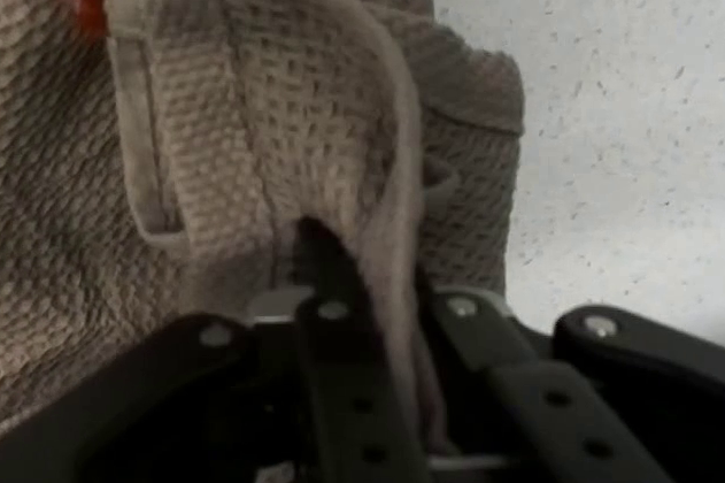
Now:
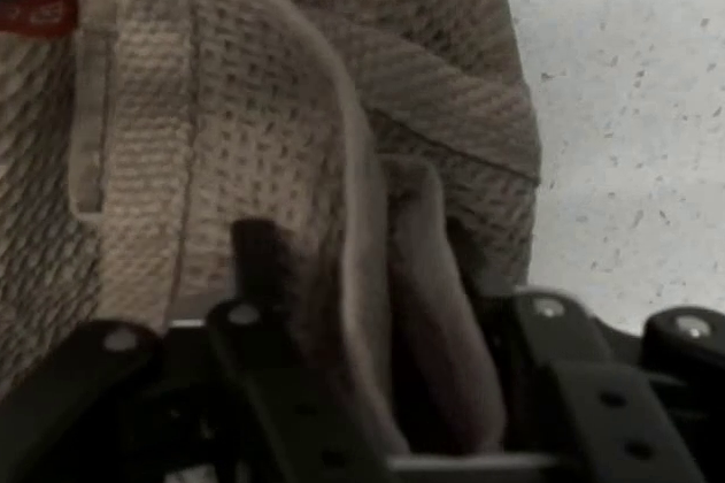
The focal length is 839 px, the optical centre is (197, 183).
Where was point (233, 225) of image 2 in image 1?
moved
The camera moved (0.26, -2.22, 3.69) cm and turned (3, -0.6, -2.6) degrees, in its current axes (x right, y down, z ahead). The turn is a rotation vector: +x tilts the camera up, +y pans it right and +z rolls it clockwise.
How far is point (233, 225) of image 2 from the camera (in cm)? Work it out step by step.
Same point in image 1: it moved, so can't triangulate
Estimated depth ≈ 15.5 cm
